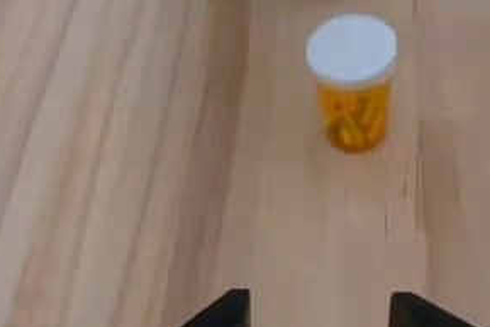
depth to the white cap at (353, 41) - 11.0 inches
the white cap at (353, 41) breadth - 1.7 inches
